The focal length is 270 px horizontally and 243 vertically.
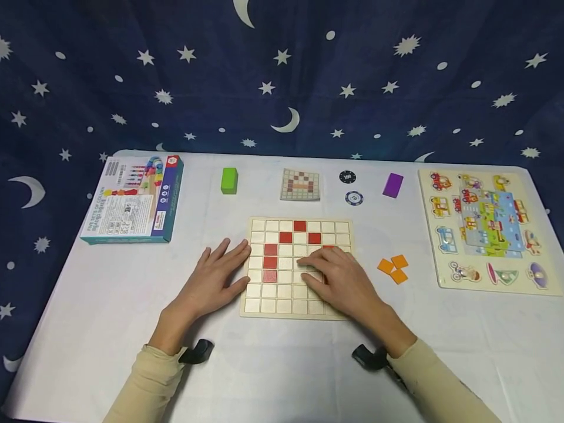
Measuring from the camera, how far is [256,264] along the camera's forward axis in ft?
1.791

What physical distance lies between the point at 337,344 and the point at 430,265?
24.7 cm

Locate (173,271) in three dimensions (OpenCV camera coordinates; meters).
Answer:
(-0.219, 0.133, 0.547)

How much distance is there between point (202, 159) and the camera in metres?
0.681

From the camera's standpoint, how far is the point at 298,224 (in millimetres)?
587

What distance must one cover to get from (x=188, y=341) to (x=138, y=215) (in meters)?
0.290

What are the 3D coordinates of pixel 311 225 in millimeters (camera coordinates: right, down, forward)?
(64, 34, 587)

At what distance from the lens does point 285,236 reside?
1.887 ft

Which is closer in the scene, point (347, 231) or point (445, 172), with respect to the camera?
point (347, 231)

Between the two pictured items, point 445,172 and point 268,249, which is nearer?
point 268,249

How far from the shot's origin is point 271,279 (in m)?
0.529

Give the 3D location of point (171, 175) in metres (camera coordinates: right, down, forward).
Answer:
(-0.250, -0.091, 0.613)

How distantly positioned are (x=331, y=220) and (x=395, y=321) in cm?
24.9

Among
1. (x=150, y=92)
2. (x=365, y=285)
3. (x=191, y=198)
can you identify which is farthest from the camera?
(x=191, y=198)

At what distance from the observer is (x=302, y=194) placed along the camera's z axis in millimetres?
624

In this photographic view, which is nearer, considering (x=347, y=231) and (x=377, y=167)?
(x=347, y=231)

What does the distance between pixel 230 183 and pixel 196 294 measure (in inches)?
10.84

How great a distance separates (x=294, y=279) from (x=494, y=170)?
21.91 inches

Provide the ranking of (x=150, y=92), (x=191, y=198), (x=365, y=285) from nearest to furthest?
(x=365, y=285), (x=150, y=92), (x=191, y=198)

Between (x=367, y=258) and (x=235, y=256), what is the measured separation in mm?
264

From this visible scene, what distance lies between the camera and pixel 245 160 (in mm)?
672

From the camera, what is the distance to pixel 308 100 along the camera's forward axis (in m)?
0.525

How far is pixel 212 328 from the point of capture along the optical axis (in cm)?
49.6
